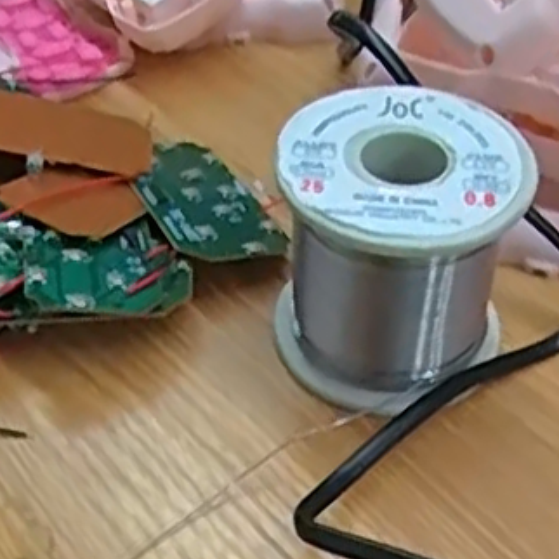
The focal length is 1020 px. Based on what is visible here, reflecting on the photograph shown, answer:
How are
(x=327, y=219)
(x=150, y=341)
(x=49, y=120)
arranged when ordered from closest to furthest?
(x=327, y=219) < (x=150, y=341) < (x=49, y=120)

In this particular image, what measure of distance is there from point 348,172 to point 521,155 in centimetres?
4.3

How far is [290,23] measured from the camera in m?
0.413

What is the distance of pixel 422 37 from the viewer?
32.1cm

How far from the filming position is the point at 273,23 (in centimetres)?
41.1

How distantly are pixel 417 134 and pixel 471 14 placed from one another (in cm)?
5.9

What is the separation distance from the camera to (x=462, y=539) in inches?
9.74

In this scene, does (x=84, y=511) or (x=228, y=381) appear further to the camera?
(x=228, y=381)

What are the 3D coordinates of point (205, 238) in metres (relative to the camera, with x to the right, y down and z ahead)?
(-0.022, -0.012, 0.309)

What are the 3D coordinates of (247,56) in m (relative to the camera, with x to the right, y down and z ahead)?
(-0.013, -0.090, 0.411)

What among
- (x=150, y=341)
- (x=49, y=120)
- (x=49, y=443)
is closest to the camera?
(x=49, y=443)

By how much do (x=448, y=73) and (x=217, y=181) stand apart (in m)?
0.082

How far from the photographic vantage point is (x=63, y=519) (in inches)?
9.99

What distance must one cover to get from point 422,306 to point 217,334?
0.070 metres

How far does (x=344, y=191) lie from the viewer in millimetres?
246

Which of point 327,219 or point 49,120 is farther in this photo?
point 49,120

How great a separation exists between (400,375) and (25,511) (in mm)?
105

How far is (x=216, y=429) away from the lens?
0.891 ft

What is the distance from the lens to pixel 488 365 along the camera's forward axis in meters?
0.284

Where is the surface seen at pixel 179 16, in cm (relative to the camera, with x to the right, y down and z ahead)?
(-3.8, -9.9, 38.2)

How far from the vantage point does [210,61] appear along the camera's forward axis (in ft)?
1.339

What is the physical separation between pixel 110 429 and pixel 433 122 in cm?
11.8
